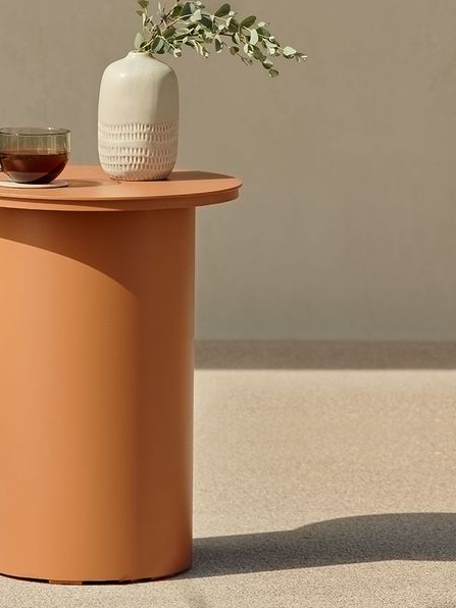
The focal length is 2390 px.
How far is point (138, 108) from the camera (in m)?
6.354
